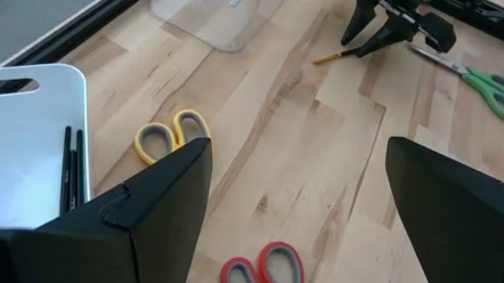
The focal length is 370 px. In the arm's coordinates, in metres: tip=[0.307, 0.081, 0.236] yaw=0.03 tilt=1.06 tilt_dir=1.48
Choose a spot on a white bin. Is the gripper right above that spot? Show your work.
White bin: pixel (3, 143)
Where the gripper would land: below the picture
Gap right in the picture ~ -0.212 m
Gap up in the picture ~ 0.124 m
Picture right, in the arm's axes = (cos(yaw), sin(yaw)) = (cos(0.03), sin(0.03)) = (1.000, 0.030)
Picture up, in the arm's axes = (-sin(yaw), cos(yaw)) = (-0.030, 1.000)
Move = gap right * picture right + gap up * picture up = -0.212 * (1.000, 0.030) + 0.124 * (-0.030, 1.000) = (-0.216, 0.118) m
New position = tip + move = (0.307, 0.081) + (-0.216, 0.118) = (0.091, 0.199) m
Length of the move = sqrt((-0.216)**2 + 0.118**2) = 0.246 m
Lined up (within 0.02 m)? 0.246 >= 0.02, so no
